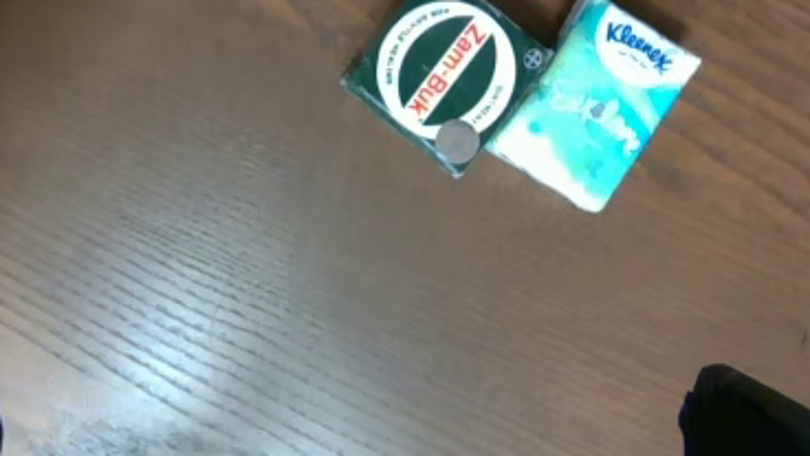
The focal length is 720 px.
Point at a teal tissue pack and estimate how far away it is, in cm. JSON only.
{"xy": [575, 135], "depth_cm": 28.0}
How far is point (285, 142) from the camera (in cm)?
31.3
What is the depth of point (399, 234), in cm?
31.4
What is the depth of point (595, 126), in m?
0.280
